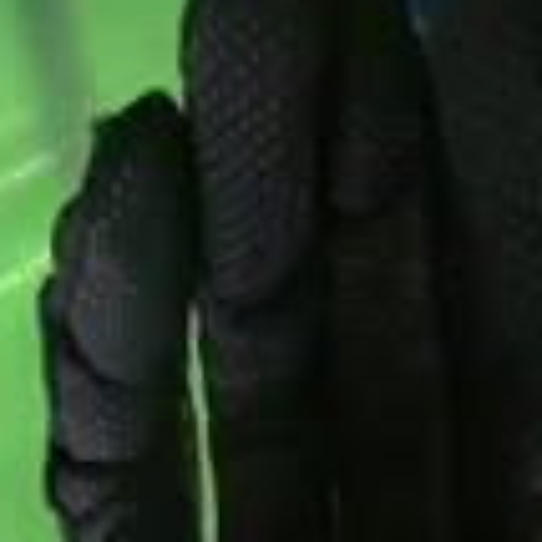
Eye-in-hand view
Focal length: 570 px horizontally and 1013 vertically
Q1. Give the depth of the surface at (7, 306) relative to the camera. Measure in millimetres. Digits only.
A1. 1123

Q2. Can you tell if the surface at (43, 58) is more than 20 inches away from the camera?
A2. Yes.

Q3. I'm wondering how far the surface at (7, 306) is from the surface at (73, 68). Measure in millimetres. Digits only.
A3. 276

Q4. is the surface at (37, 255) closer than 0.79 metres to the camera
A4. No.

